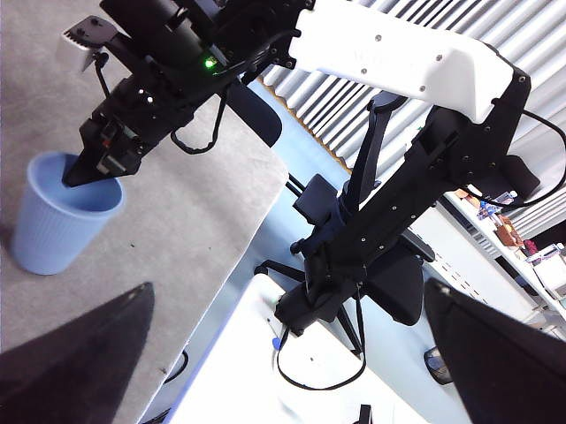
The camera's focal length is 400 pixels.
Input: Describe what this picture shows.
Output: A tilted view of a workspace shows a black and white robot arm with its gripper at a blue cup on a grey surface, with another dark arm section, a black office chair and a cluttered shelf beyond.
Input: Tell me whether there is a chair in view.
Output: Yes, there is a black chair in view.
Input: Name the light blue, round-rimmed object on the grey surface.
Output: It is a cup.
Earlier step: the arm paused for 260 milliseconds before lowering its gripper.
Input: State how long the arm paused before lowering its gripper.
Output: The arm paused for 260 milliseconds.
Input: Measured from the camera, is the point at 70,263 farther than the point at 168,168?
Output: No
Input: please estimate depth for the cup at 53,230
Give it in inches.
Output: 14.1 inches
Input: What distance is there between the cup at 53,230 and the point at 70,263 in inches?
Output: 3.9 inches
